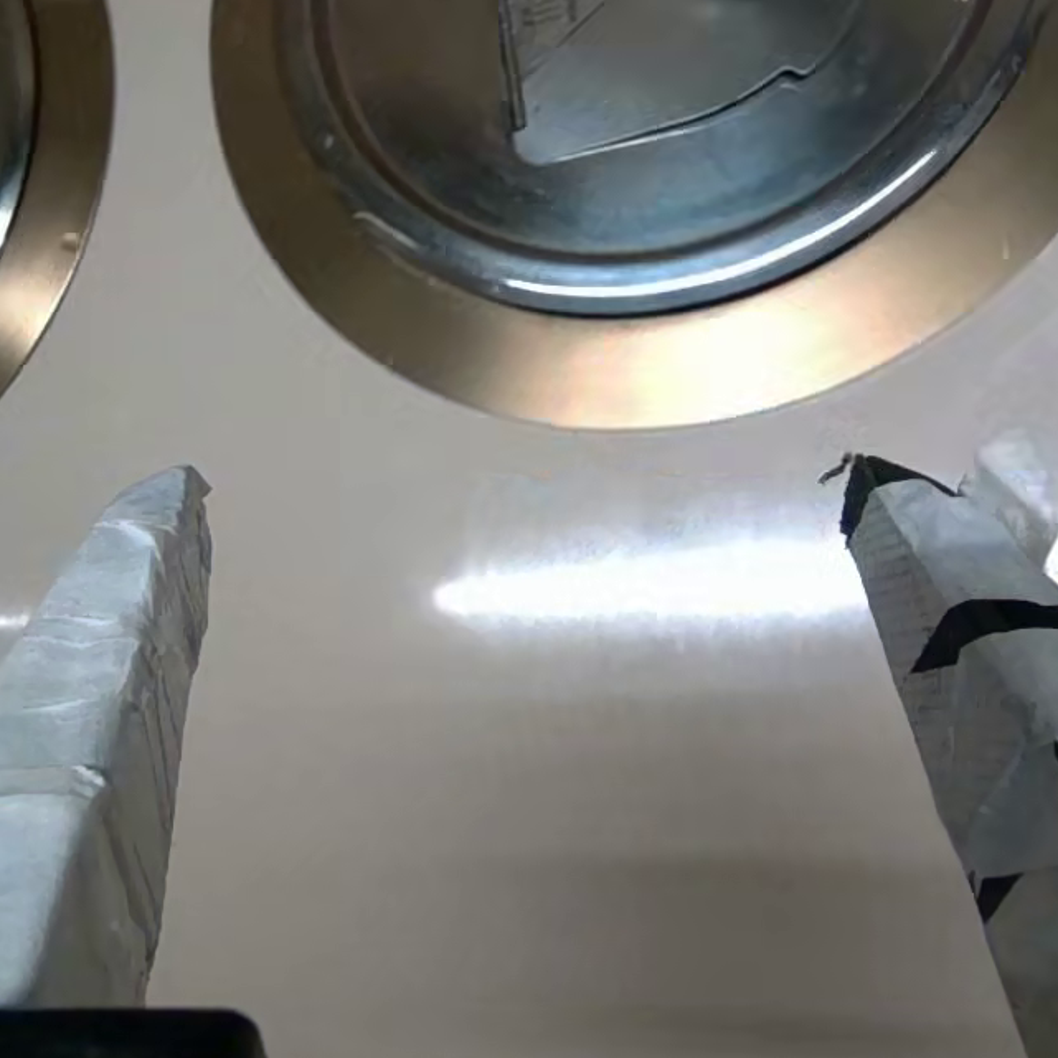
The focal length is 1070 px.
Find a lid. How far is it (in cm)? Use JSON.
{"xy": [639, 118], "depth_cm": 31.2}
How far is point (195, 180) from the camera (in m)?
0.373
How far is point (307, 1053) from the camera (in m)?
0.326
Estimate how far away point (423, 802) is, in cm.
32.1
